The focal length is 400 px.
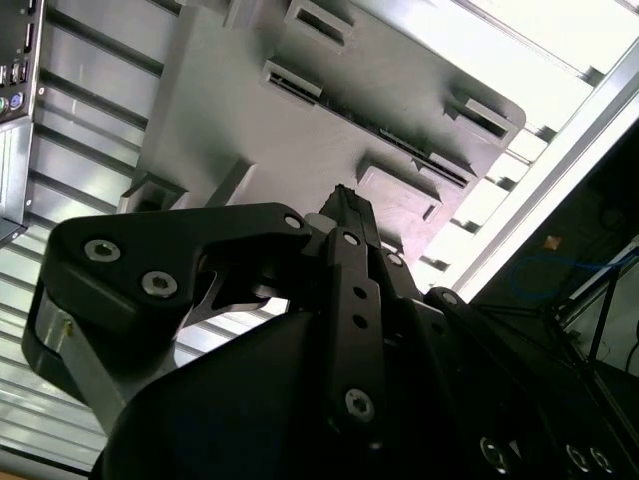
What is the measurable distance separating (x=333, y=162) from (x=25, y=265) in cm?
29.0

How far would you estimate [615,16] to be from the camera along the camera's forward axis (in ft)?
0.72

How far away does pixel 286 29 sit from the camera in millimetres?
230

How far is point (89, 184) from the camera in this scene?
11.79 inches

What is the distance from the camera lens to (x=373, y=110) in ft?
0.82

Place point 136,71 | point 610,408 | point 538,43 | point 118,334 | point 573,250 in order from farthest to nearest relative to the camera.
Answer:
1. point 573,250
2. point 610,408
3. point 136,71
4. point 538,43
5. point 118,334

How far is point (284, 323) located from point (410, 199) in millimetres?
201

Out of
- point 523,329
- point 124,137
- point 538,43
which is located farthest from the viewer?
point 523,329

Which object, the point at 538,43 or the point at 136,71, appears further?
the point at 136,71

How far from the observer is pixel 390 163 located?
0.27m

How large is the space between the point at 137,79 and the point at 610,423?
1226 millimetres

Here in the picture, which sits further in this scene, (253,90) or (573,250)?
(573,250)

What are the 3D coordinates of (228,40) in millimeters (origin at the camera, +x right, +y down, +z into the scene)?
(-54, -117, 235)

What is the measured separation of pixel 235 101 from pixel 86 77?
0.10 meters

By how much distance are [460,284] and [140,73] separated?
11.13 inches

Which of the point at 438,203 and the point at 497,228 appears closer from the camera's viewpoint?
the point at 438,203

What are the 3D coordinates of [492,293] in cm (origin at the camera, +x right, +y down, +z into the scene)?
(55.6, 18.1, 125.6)

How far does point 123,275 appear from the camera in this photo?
0.07 m

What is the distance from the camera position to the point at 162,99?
0.844 feet

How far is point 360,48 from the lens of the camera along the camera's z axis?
233 mm

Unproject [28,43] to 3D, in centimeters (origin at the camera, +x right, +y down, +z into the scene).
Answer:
(-17.0, -11.3, 23.0)

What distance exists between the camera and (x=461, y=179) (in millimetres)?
245

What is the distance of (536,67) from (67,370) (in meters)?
0.27
